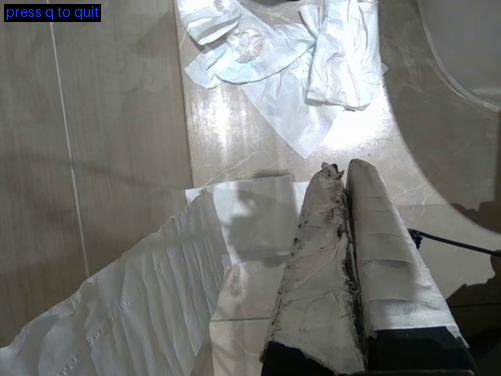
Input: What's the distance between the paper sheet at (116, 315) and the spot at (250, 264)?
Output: roughly 430mm
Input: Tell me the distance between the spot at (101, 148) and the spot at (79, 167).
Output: roughly 39mm
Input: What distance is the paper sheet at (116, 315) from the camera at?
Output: roughly 195mm
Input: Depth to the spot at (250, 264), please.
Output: roughly 616mm
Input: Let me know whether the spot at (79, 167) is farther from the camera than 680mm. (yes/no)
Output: no
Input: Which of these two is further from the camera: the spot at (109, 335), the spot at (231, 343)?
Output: the spot at (231, 343)
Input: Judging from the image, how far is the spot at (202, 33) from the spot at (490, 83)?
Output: roughly 383mm
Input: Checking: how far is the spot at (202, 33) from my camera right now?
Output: roughly 551mm
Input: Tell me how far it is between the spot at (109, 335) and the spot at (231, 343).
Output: roughly 491mm
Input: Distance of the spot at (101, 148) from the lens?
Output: roughly 374mm
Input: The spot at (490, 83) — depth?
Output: roughly 463mm
